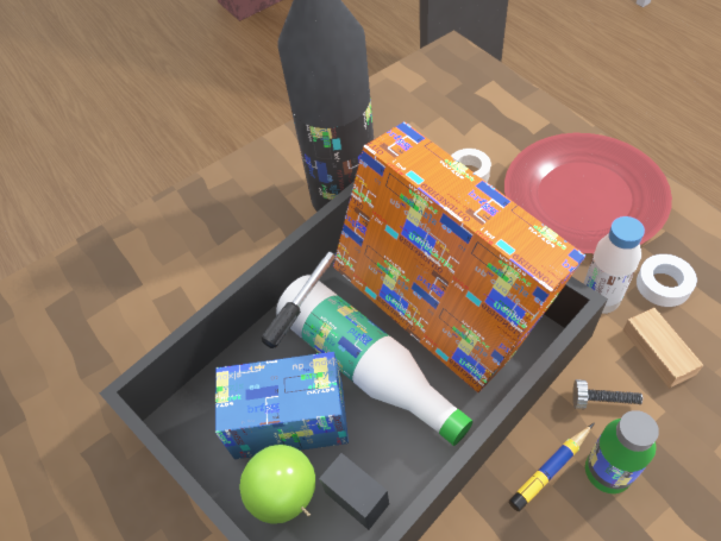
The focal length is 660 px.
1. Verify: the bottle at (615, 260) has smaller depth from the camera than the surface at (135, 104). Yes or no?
yes
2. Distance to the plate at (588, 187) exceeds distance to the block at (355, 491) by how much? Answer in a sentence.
Subtracting the depth of the block at (355, 491) from that of the plate at (588, 187) gives 234 mm.
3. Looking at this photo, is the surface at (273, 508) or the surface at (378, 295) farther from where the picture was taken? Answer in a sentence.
Of the surface at (273, 508) and the surface at (378, 295), the one farther from the camera is the surface at (378, 295).
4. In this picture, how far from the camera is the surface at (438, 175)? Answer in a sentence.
Looking through the camera, the surface at (438, 175) is about 571 mm away.
